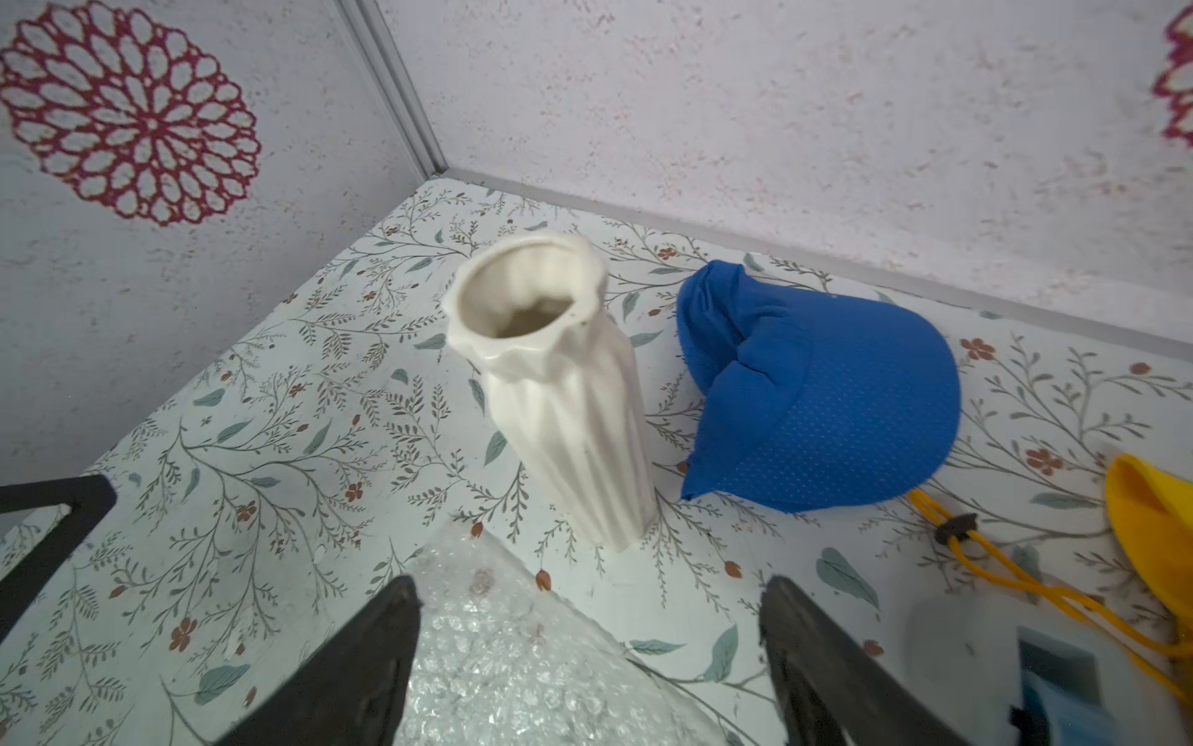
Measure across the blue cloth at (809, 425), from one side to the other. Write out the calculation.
Actual span ≈ 14.0 cm
Edges: (799, 511), (826, 294)
Span in pixels = √((826 - 799)² + (511 - 294)²) = 219 px
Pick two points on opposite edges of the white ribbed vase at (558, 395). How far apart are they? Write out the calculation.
Actual span ≈ 5.4 cm
Edges: (501, 430), (633, 351)
Span in pixels = √((633 - 501)² + (430 - 351)²) = 154 px
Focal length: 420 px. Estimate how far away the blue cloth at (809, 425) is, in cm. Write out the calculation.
Distance from the camera = focal length · actual span / span in pixels = 420 · 14.0 / 219 = 26.8 cm
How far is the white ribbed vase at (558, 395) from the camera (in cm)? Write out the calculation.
Distance from the camera = focal length · actual span / span in pixels = 420 · 5.4 / 154 = 14.7 cm
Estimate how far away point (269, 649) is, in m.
0.261
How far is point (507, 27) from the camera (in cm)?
40.9
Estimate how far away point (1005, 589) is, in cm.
20.6
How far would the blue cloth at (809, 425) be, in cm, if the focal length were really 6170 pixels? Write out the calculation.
Distance from the camera = focal length · actual span / span in pixels = 6170 · 14.0 / 219 = 394.4 cm
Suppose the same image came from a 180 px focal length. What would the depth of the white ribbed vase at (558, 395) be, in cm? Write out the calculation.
Distance from the camera = focal length · actual span / span in pixels = 180 · 5.4 / 154 = 6.3 cm
